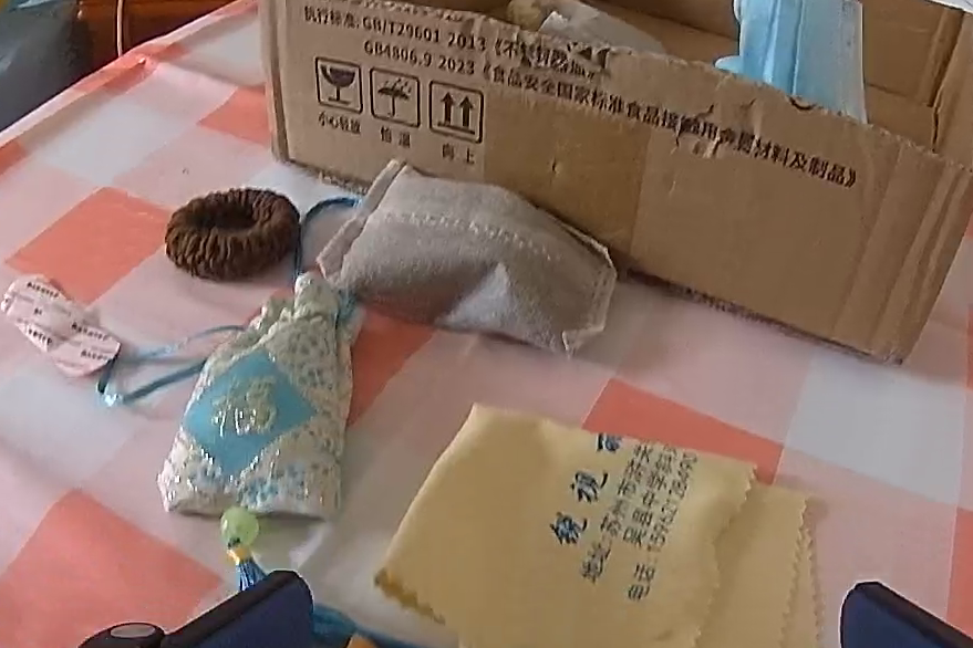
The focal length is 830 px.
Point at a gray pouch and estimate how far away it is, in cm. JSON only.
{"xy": [426, 251], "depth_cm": 24.2}
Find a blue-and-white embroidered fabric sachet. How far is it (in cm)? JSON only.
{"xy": [260, 436], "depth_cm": 19.2}
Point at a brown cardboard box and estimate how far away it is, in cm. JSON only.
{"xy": [733, 191], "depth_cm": 24.1}
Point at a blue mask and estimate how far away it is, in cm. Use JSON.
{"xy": [795, 21], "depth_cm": 28.8}
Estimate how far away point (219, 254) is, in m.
0.25
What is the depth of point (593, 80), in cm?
23.5
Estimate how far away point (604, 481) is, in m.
0.21
